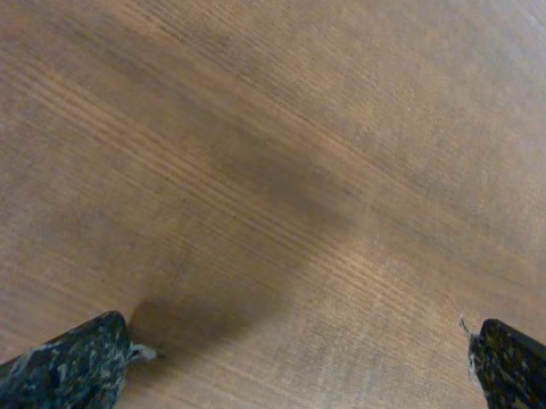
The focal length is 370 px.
The point at [178, 193] and the point at [34, 316]: distance (inches)?

I'd say 1.9in.

Distance of the point at [218, 113] relative to the point at [42, 135] (inches)?

The distance is about 2.0in.

Which is farther away in this picture, the point at [218, 113] or the point at [423, 91]?

The more distant is the point at [423, 91].

what depth is the point at [178, 193] at
Measure in inches.

Somewhere near 4.7in.

Give the depth of the point at [34, 316] relative to the camera. Measure in inches.

Somewhere near 3.9in.

So how far away from us is the point at [213, 190] in this picture (inches)?

4.8in or so.

